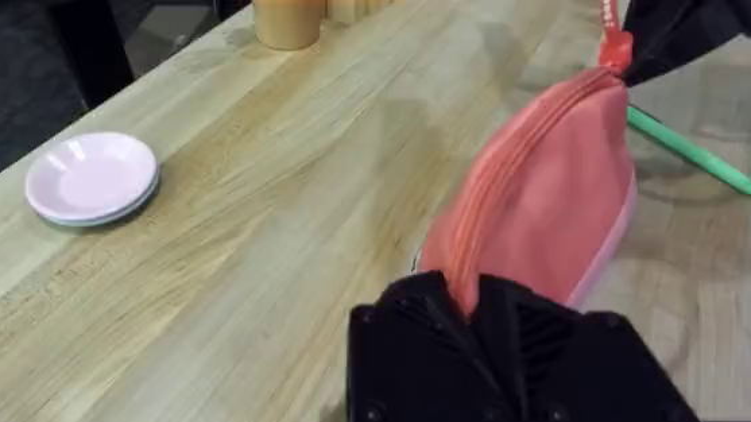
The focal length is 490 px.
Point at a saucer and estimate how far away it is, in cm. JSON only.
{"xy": [92, 177], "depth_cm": 32.5}
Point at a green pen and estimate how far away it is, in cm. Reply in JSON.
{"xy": [699, 153], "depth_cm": 35.4}
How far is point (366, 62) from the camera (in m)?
0.432
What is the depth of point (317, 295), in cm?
28.3
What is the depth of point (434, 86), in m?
0.411
